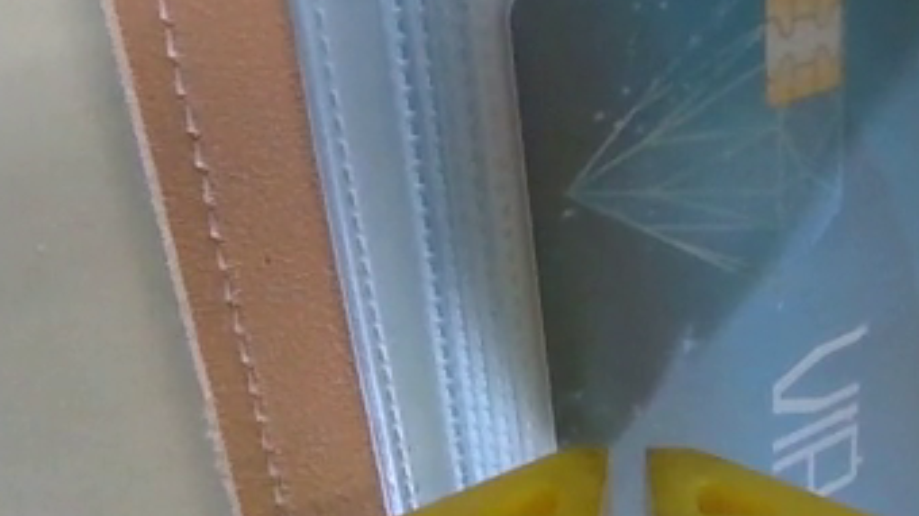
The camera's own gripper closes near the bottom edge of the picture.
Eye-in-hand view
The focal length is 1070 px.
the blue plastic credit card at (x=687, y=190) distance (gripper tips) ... 2.8 centimeters.
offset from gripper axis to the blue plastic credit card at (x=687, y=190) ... 0.6 centimeters to the right, 2.2 centimeters up.
